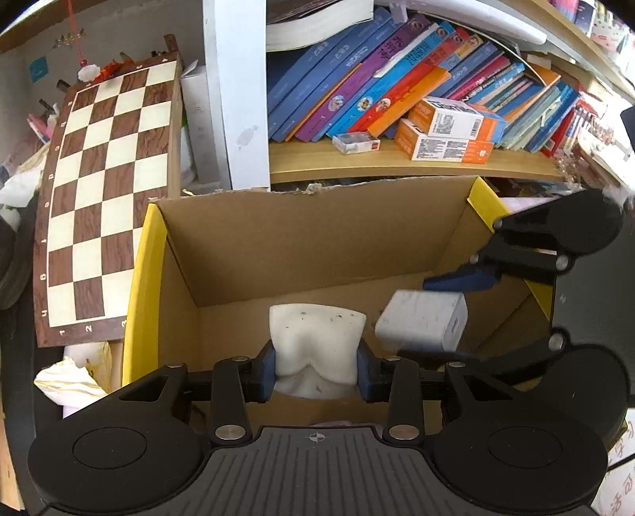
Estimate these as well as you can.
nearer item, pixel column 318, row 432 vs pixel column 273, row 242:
pixel column 318, row 432
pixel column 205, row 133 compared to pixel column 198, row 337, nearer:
pixel column 198, row 337
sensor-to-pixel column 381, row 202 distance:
0.198 m
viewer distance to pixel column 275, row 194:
0.174 m
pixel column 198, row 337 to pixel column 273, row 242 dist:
0.101 m
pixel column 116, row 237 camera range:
0.188 m
